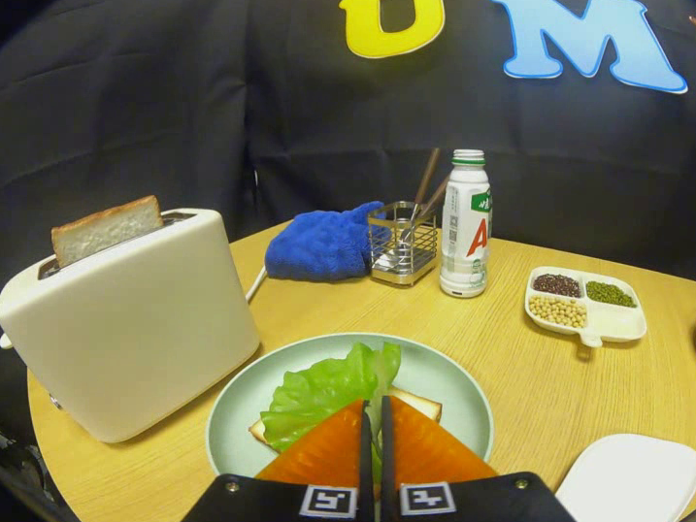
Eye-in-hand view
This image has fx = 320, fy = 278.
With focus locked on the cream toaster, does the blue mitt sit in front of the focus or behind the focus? Behind the focus
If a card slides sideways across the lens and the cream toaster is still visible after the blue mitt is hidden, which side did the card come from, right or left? Right
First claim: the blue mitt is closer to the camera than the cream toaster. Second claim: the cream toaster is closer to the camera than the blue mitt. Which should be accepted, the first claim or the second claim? The second claim
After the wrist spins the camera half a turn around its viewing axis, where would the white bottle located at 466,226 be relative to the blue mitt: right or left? Left
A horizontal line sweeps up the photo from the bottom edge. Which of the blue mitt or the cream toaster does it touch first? The cream toaster
